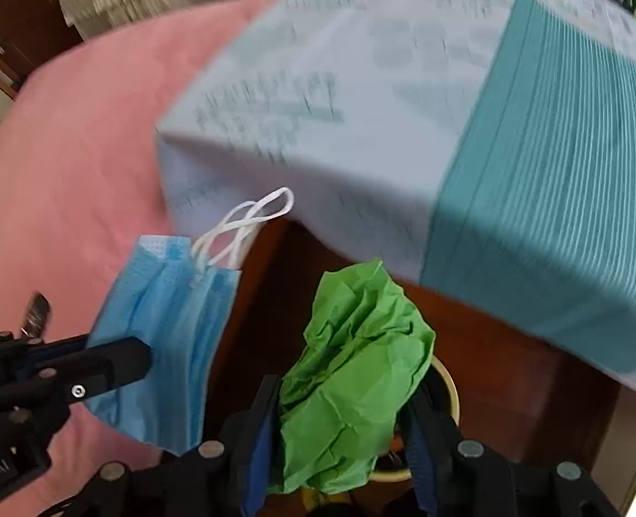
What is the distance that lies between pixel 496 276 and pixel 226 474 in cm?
19.3

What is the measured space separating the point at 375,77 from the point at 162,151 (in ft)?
0.634

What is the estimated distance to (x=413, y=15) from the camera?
24.1 centimetres

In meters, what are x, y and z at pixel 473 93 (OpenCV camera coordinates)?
(0.101, -0.114, 0.194)

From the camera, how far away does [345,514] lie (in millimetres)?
584

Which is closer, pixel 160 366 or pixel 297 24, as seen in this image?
pixel 160 366

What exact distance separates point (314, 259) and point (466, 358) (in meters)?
0.461

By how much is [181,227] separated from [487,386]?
28.29 inches

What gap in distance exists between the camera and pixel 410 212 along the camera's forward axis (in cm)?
19.0

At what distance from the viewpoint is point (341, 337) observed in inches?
3.74

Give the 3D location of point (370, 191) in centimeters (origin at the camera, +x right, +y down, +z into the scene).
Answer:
(3.0, -3.9, 19.4)

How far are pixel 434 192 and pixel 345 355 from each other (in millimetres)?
120

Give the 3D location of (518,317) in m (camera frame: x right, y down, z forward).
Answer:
(0.157, 0.043, 0.232)

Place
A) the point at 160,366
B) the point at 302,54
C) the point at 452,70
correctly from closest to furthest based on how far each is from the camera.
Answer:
the point at 160,366 < the point at 452,70 < the point at 302,54

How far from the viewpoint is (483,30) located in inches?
8.56

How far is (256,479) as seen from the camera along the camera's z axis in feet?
0.229

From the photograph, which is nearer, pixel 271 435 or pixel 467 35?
pixel 271 435

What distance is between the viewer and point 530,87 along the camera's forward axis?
0.186 meters

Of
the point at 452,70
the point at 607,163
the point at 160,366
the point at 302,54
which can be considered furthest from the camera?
the point at 302,54

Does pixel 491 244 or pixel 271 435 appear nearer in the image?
pixel 271 435

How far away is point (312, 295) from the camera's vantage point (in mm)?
867

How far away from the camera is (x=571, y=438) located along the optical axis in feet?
1.891

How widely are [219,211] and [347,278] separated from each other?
28.4 centimetres
